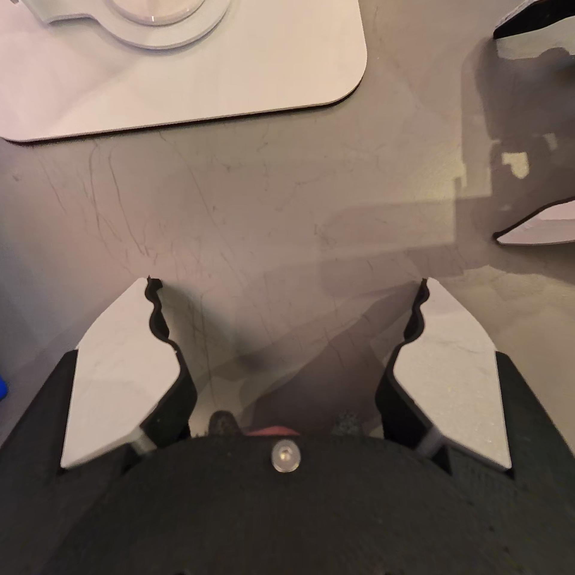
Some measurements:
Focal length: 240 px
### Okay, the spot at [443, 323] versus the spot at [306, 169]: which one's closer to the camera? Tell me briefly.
Closer: the spot at [443, 323]

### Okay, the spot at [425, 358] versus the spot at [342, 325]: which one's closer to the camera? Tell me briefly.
Closer: the spot at [425, 358]

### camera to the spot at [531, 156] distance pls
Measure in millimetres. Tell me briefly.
The depth is 139 mm.

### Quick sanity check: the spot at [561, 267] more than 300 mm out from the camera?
no

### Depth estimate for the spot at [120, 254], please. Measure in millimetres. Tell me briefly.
Around 134 mm.

